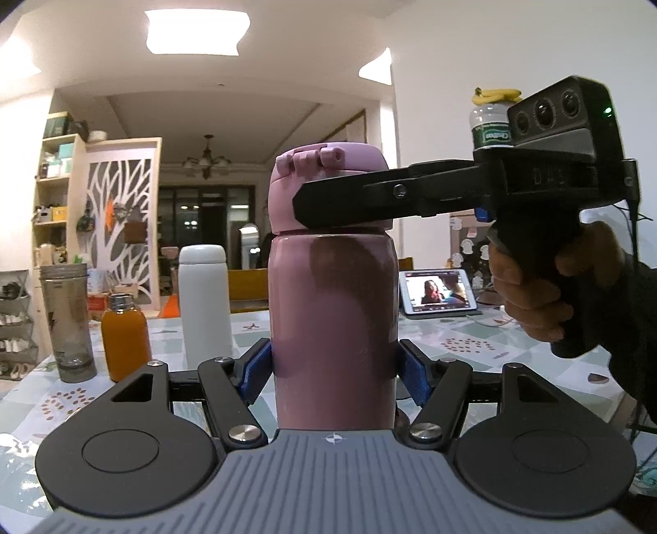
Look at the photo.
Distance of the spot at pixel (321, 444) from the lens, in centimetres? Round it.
6 cm
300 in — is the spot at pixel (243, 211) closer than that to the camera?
Yes
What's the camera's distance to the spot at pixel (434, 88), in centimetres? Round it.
136 cm
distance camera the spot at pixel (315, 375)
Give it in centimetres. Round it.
13 cm
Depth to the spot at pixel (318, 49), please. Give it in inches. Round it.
86 in
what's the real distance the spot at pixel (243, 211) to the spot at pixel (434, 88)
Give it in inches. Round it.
181 in
